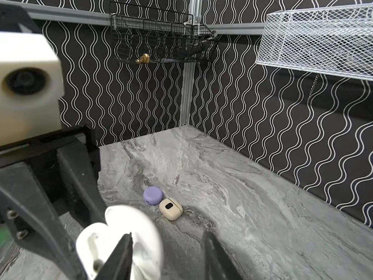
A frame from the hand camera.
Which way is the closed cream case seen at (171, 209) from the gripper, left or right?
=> I'd say right.
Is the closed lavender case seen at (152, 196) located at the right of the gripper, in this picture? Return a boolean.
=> False
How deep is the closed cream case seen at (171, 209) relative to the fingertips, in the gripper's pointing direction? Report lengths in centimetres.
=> It's 23.8 cm.
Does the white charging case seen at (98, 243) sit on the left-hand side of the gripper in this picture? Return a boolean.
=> True
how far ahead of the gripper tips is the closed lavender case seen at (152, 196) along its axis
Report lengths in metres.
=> Something like 0.278 m.
